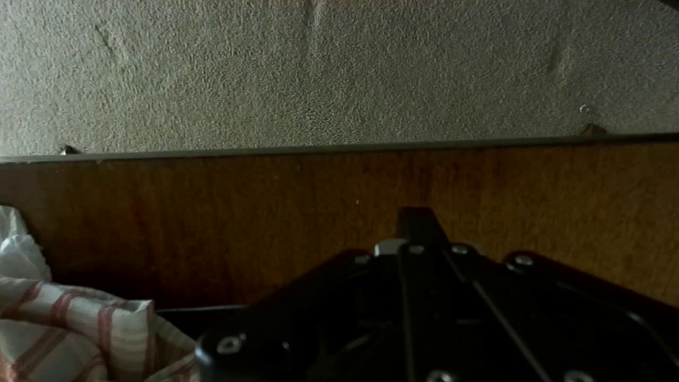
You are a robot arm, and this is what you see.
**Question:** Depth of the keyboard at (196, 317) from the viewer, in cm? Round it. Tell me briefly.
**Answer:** 24 centimeters or so.

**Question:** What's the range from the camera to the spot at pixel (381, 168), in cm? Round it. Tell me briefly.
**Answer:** Around 20 centimeters.

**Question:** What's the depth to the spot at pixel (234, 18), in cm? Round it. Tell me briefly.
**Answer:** Somewhere near 93 centimeters.

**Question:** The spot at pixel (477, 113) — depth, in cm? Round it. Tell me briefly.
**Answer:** 89 centimeters or so.

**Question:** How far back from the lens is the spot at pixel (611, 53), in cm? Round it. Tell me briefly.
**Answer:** Depth: 81 centimeters.

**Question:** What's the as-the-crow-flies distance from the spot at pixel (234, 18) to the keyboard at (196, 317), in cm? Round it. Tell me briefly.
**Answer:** About 86 centimeters.

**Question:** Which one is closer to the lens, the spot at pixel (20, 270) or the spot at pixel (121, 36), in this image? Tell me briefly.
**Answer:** Should be the spot at pixel (20, 270).

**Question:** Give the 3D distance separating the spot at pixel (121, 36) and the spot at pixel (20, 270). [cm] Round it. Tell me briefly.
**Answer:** Somewhere around 96 centimeters.

